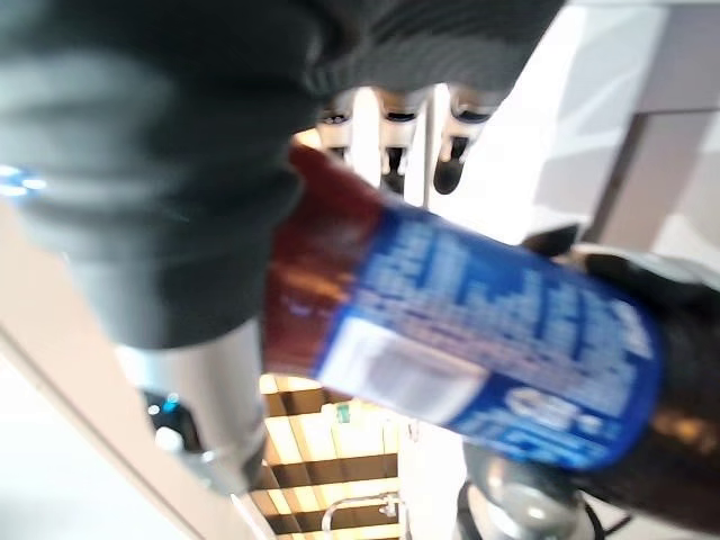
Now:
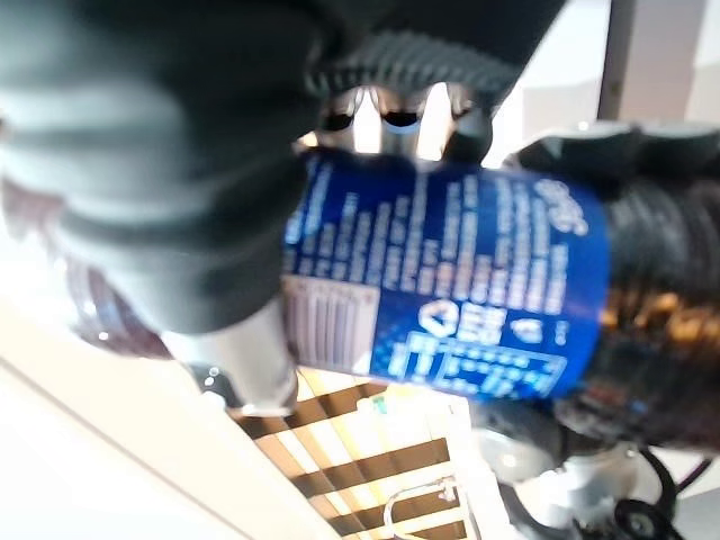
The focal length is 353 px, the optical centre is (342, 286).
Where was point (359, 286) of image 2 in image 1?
moved
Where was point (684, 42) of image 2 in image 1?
[692, 133]
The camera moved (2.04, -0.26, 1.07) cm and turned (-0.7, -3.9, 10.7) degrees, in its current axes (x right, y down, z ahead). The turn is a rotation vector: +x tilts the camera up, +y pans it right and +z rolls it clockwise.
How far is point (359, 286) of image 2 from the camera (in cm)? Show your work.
In image 1: it moved, so can't triangulate
Estimated depth ≈ 8.2 cm
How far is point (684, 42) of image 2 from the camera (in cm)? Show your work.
In image 1: (692, 133)
Lens distortion: too large to triangulate
Estimated depth ≈ 19.1 cm
